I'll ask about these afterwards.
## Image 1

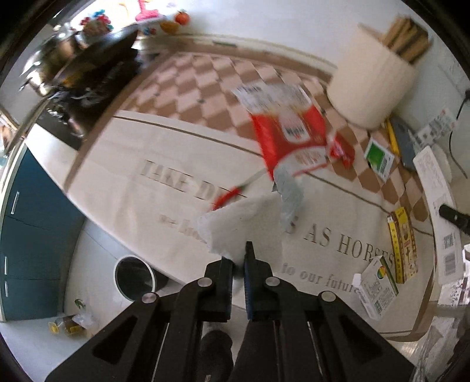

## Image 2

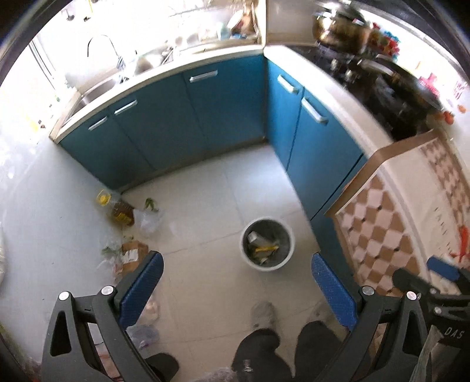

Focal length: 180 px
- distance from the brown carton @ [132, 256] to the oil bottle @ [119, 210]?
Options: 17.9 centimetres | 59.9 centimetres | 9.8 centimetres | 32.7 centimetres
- 32.7 centimetres
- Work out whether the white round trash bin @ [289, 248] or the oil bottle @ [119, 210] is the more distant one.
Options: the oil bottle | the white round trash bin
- the oil bottle
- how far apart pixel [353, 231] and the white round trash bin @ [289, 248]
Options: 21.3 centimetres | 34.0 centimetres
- 34.0 centimetres
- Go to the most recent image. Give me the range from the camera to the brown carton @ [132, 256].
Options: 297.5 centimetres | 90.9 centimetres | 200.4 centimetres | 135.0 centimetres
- 90.9 centimetres
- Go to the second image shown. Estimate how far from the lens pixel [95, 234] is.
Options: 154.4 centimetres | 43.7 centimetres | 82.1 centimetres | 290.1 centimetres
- 82.1 centimetres
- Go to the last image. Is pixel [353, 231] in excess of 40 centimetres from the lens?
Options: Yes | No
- Yes
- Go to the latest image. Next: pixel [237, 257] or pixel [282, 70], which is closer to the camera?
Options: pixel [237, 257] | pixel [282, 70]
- pixel [282, 70]
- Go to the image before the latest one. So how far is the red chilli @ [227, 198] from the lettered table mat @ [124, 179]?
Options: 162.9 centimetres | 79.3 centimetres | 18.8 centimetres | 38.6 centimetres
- 18.8 centimetres
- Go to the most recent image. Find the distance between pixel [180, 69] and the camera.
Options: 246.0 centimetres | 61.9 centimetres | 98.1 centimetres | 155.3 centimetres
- 61.9 centimetres
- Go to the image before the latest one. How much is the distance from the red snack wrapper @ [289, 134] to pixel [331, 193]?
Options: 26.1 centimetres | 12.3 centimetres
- 12.3 centimetres
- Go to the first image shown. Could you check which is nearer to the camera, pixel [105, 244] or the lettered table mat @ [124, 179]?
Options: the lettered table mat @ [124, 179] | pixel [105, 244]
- the lettered table mat @ [124, 179]
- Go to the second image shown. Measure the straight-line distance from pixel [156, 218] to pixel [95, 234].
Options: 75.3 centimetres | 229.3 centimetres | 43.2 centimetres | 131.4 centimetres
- 43.2 centimetres
